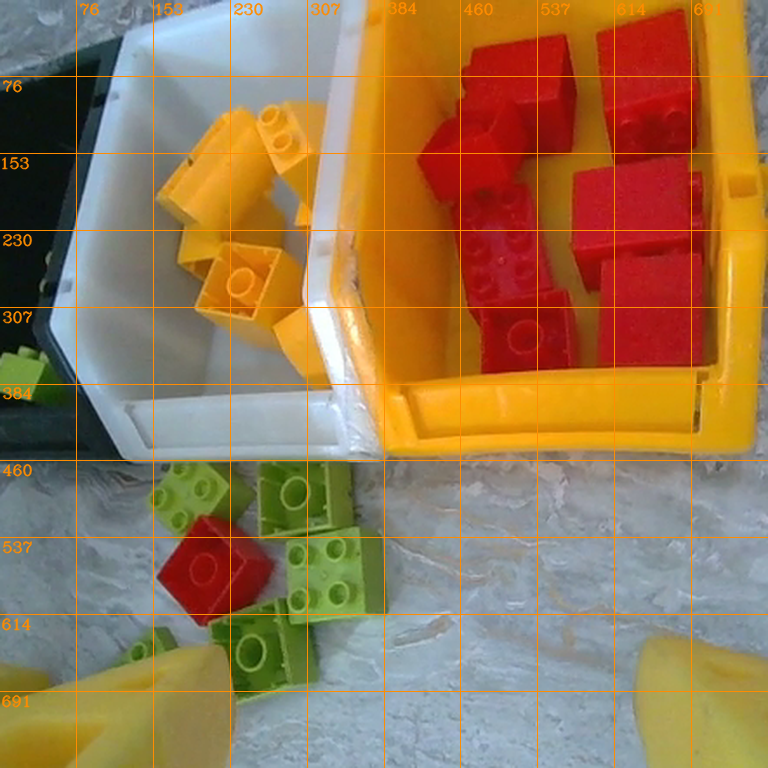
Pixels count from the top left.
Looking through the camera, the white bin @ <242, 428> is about 25.8 cm away.
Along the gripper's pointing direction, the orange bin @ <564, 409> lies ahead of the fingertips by 12.4 cm.
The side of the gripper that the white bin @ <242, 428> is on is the left.
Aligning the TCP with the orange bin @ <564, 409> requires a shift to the right.
